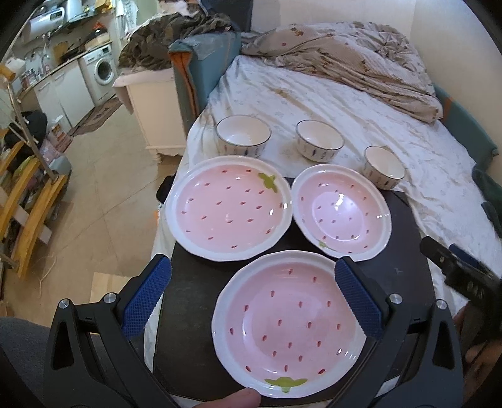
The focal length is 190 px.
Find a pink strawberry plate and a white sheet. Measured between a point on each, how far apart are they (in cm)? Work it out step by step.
Pink strawberry plate: at (231, 210), depth: about 31.0 cm
White sheet: at (262, 85), depth: about 63.0 cm
Gap across the image: about 45.2 cm
Depth gap = 63.0 - 31.0 = 32.0 cm
Total distance = sqrt(gap across the image^2 + depth gap^2) = sqrt(45.2^2 + 32.0^2) = 55.4 cm
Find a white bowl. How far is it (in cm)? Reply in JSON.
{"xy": [316, 136], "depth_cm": 44.0}
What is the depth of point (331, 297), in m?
0.227
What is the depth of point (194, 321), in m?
0.211
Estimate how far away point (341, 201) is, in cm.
33.7
